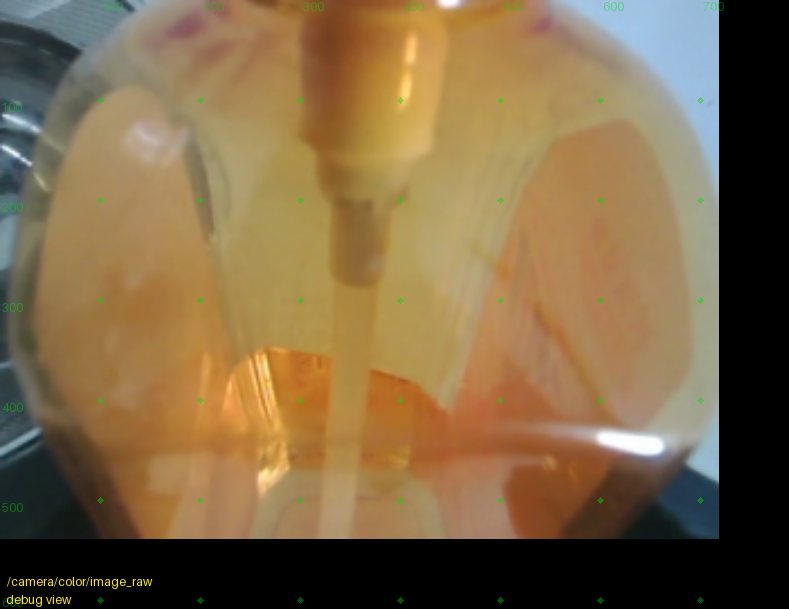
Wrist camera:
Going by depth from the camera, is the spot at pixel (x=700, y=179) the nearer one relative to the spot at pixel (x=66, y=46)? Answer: No
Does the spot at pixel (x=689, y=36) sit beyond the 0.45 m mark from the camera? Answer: No
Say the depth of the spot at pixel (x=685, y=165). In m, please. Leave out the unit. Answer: 0.331
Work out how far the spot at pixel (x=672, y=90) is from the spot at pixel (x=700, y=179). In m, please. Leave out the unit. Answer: 0.056
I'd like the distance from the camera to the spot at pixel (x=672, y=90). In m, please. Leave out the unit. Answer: 0.320
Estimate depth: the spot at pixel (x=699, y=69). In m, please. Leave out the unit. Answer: 0.306
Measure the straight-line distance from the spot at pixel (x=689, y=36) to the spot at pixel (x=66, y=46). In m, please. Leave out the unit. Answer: 0.303
